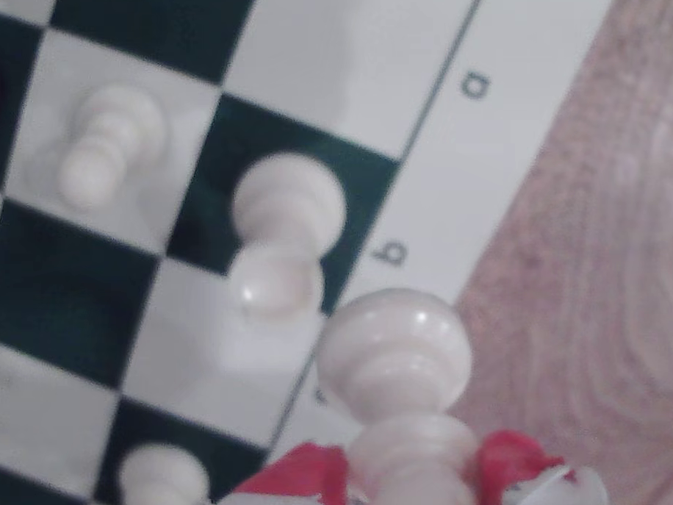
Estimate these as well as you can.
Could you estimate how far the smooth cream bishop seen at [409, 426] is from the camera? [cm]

11.0 cm

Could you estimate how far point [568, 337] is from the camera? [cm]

19.0 cm

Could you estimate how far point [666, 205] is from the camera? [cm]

17.6 cm

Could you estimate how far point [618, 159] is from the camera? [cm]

17.2 cm

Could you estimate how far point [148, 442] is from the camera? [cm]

20.5 cm

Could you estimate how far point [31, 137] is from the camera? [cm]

17.2 cm

